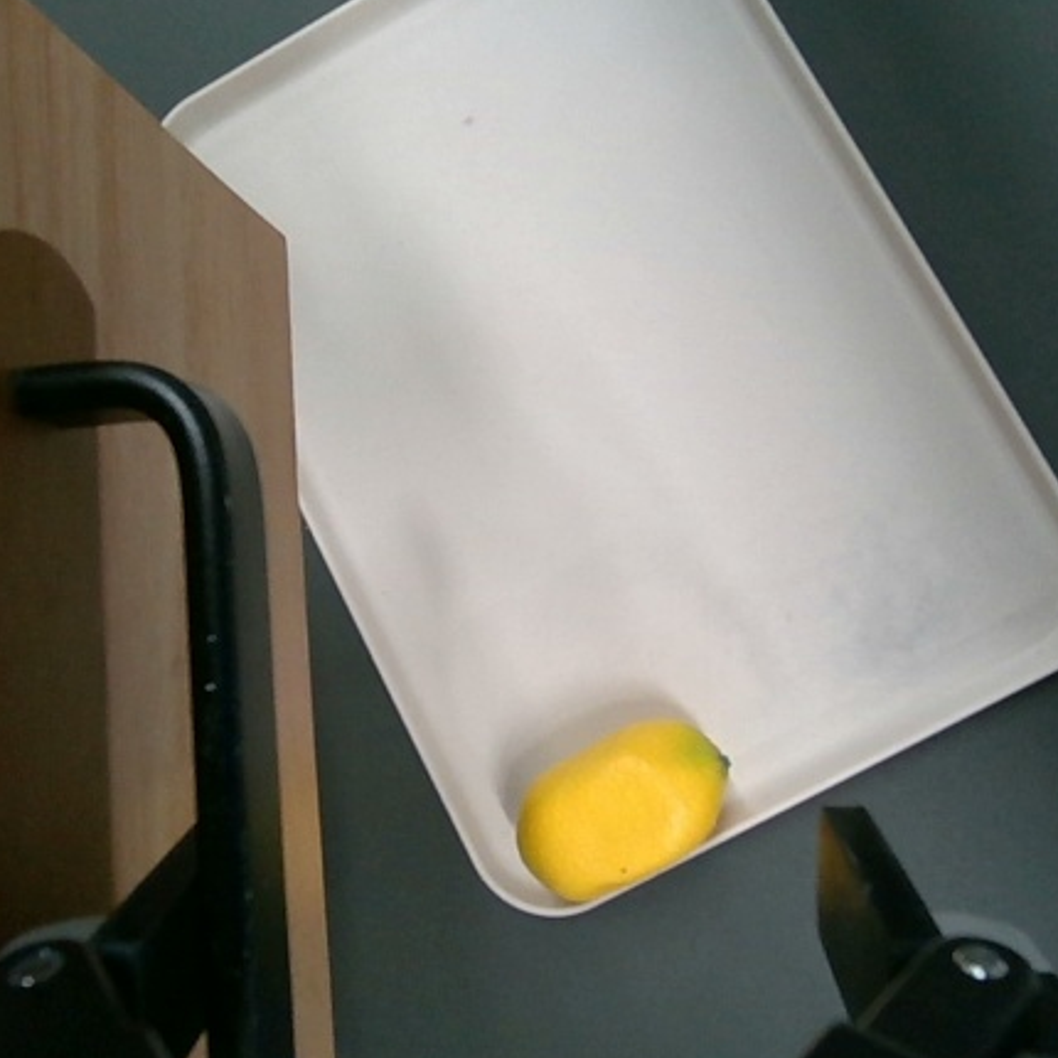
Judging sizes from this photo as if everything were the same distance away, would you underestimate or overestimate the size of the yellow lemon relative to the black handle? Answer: Underestimate
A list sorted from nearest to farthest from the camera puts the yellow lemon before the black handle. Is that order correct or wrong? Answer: Wrong
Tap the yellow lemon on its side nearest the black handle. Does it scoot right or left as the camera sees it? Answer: Right
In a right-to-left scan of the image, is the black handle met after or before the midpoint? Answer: After
